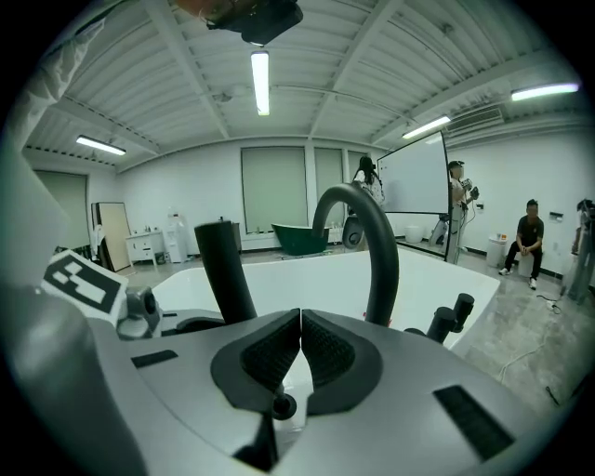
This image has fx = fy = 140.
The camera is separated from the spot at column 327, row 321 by 8.0 centimetres.
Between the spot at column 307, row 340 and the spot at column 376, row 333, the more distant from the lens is the spot at column 307, row 340.
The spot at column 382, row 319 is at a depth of 8.5 centimetres.
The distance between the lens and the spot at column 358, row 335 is 6.1 centimetres.
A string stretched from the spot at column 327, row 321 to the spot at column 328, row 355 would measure 2.1 centimetres.
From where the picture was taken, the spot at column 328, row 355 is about 6.8 centimetres away.
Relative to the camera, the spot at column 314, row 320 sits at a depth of 8.4 centimetres.
